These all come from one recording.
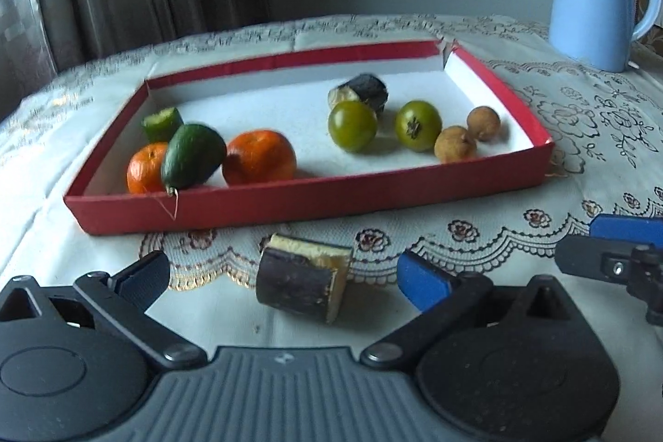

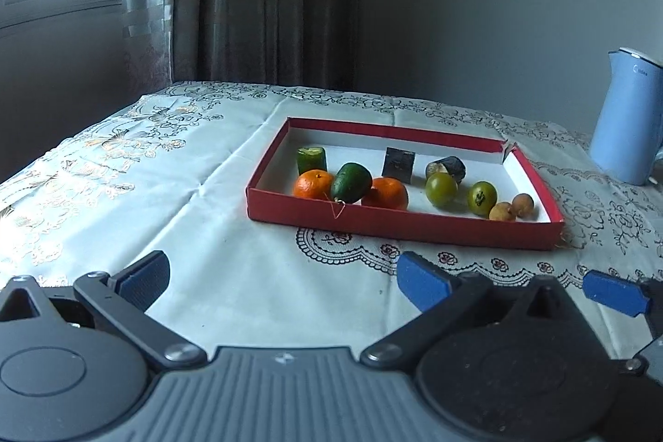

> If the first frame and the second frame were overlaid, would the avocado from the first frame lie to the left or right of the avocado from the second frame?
left
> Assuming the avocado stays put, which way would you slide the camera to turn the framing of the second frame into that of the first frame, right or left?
right
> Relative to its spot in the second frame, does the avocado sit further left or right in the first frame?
left
